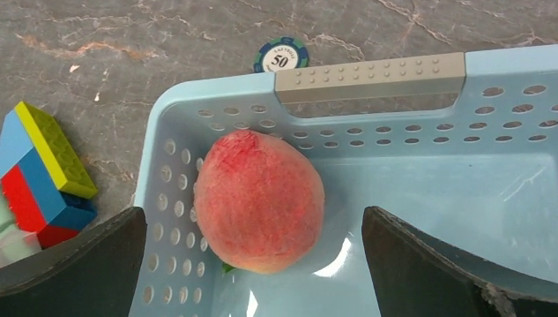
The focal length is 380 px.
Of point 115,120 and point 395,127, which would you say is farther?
point 115,120

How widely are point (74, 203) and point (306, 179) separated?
17.6 centimetres

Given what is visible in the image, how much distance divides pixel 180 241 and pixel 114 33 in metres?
0.23

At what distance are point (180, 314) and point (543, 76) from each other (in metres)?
0.20

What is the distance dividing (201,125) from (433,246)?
0.14 meters

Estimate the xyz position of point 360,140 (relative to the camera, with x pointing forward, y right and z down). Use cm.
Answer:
(21.7, 4.5, -1.0)

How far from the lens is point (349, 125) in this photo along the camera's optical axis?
20.2 centimetres

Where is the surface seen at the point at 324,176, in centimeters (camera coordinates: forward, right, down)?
(24.0, 2.8, 1.1)

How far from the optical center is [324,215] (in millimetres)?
232

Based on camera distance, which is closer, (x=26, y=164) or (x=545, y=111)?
(x=545, y=111)

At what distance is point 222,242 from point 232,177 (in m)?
0.03

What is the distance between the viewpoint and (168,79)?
0.990 feet

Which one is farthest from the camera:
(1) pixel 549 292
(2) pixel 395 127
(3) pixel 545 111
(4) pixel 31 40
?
(4) pixel 31 40

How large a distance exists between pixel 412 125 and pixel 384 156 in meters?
0.04

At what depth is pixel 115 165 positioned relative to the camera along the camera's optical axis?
0.29 metres

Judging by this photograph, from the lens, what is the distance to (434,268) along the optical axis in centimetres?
9.0

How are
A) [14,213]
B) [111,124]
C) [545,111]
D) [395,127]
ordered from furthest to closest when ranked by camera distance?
[111,124] > [14,213] > [395,127] > [545,111]

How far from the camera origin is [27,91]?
343 millimetres

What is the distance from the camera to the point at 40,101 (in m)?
0.33

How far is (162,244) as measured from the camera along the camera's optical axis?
0.607ft

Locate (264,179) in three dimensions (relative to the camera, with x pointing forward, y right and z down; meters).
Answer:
(0.178, -0.007, 0.010)

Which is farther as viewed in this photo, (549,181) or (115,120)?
(115,120)

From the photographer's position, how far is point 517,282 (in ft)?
0.25
